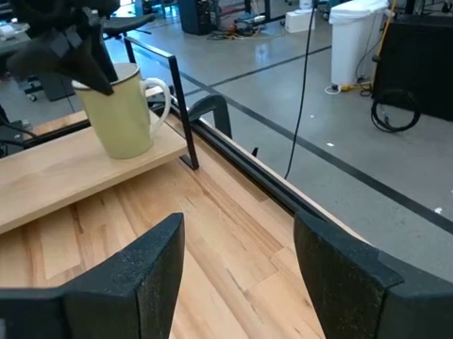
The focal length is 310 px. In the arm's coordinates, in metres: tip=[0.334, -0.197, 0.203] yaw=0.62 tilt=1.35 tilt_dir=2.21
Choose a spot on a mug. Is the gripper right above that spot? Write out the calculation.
Mug: at (118, 112)
Spot straight below the gripper: below the image
Gap right in the image ~ -0.148 m
Gap up in the image ~ 0.306 m
Image right, in the arm's axes = (cos(yaw), sin(yaw)) = (cos(0.62), sin(0.62)) = (0.814, 0.581)
Image up, in the arm's axes = (-sin(yaw), cos(yaw)) = (-0.581, 0.814)
Move = gap right * image right + gap up * image up = -0.148 * (0.814, 0.581) + 0.306 * (-0.581, 0.814) = (-0.298, 0.163) m
Goal = tip + move = (0.334, -0.197) + (-0.298, 0.163) = (0.036, -0.034) m
Distance to move = sqrt((-0.298)**2 + 0.163**2) = 0.340 m
Lined up (within 0.02 m)? 0.340 >= 0.02, so no
